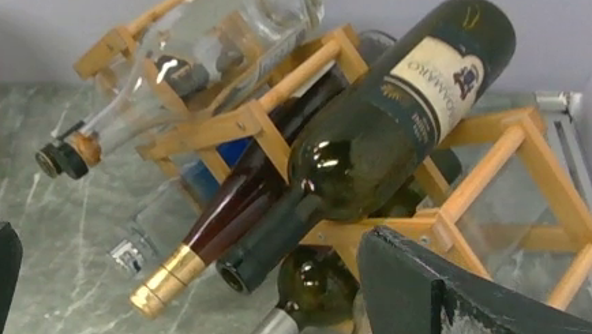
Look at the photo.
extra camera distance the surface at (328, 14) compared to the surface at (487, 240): 25.1 centimetres.
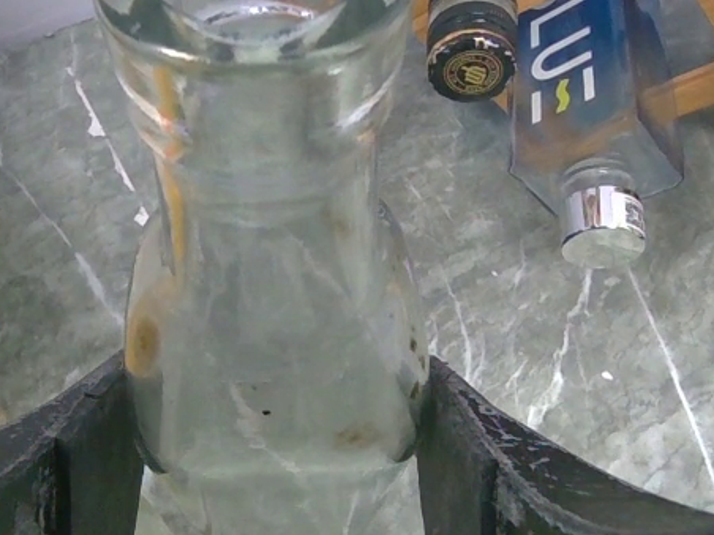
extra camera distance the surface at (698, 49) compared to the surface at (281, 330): 24.7 centimetres.
